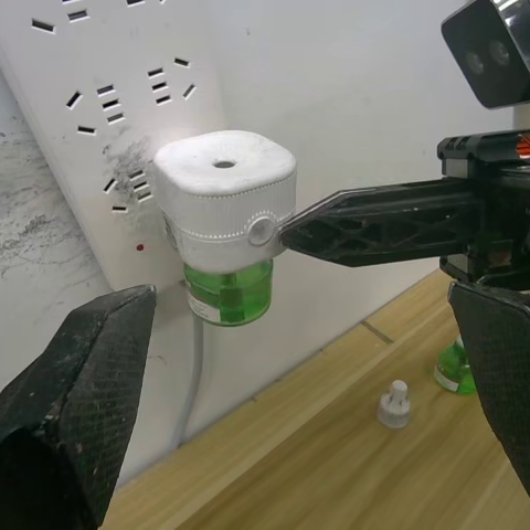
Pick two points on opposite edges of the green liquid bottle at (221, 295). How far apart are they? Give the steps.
True span ≈ 3.7 cm
Edges: (189, 297), (271, 292)
Span in the image = √((271 - 189)² + (297 - 292)²) = 82 px
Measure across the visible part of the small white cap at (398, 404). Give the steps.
True span ≈ 2.5 cm
Edges: (379, 404), (410, 404)
Span in the image = 410 - 379 = 31 px
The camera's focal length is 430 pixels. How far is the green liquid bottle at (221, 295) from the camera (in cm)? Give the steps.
Depth = focal length · true span / span in the image = 430 · 3.7 / 82 = 19.4 cm
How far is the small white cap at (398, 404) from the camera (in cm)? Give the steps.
Depth = focal length · true span / span in the image = 430 · 2.5 / 31 = 34.7 cm
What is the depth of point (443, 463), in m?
0.340
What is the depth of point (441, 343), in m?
0.452
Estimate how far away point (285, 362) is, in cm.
41.0
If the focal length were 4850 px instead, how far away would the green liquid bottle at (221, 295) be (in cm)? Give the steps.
Depth = focal length · true span / span in the image = 4850 · 3.7 / 82 = 218.8 cm
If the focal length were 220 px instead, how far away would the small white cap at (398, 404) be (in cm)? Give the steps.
Depth = focal length · true span / span in the image = 220 · 2.5 / 31 = 17.7 cm
